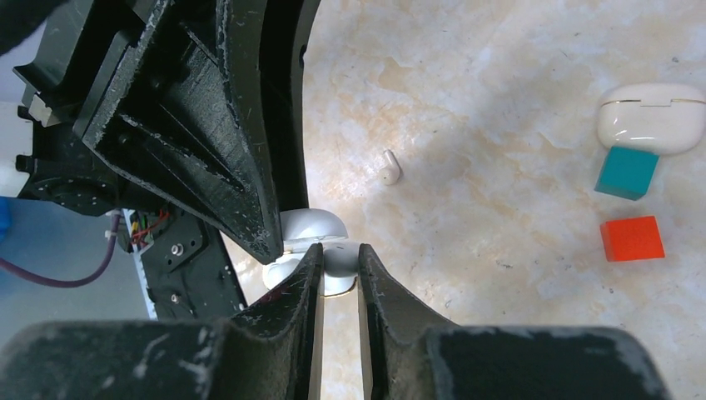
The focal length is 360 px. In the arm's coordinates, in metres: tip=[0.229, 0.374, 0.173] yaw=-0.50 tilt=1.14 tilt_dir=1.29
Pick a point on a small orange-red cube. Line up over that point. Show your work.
Small orange-red cube: at (631, 235)
Spot straight below the gripper: (343, 252)
Gap right in the picture: about 0.131 m
Gap up in the picture: about 0.015 m
Picture right, in the arm's axes = (cos(yaw), sin(yaw)) = (cos(-0.50), sin(-0.50)) = (0.878, -0.479)
Picture up, in the arm's axes = (-sin(yaw), cos(yaw)) = (0.479, 0.878)
Move = gap right * picture right + gap up * picture up = 0.131 * (0.878, -0.479) + 0.015 * (0.479, 0.878) = (0.122, -0.050) m
New position = tip + move = (0.229, 0.374) + (0.122, -0.050) = (0.351, 0.324) m
Distance to move = sqrt(0.122^2 + (-0.050)^2) = 0.132 m
Lined up before the move (within 0.02 m)? 0.132 >= 0.02, so no
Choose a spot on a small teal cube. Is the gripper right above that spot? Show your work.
Small teal cube: at (628, 164)
Spot straight below the gripper: (343, 252)
Gap right in the picture: about 0.134 m
Gap up in the picture: about 0.059 m
Picture right, in the arm's axes = (cos(yaw), sin(yaw)) = (cos(-0.50), sin(-0.50)) = (0.878, -0.479)
Picture up, in the arm's axes = (-sin(yaw), cos(yaw)) = (0.479, 0.878)
Move = gap right * picture right + gap up * picture up = 0.134 * (0.878, -0.479) + 0.059 * (0.479, 0.878) = (0.146, -0.012) m
New position = tip + move = (0.229, 0.374) + (0.146, -0.012) = (0.375, 0.362) m
Distance to move = sqrt(0.146^2 + (-0.012)^2) = 0.146 m
Lined up (within 0.02 m)? 0.146 >= 0.02, so no
